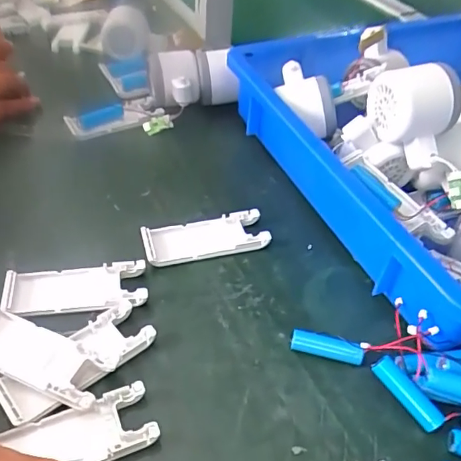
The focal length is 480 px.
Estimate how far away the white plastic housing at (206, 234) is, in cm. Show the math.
Edge pixels: (145, 253), (270, 233)
Real size ≈ 11.0 cm
Size in the image = √((270 − 145)² + (253 − 233)²) = 127 px
Depth = focal length × real size / size in the image = 480 × 11.0 / 127 = 41.6 cm
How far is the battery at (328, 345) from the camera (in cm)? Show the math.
Edge pixels: (291, 338), (364, 356)
Real size ≈ 5.3 cm
Size in the image = √((364 − 291)² + (356 − 338)²) = 75 px
Depth = focal length × real size / size in the image = 480 × 5.3 / 75 = 33.9 cm
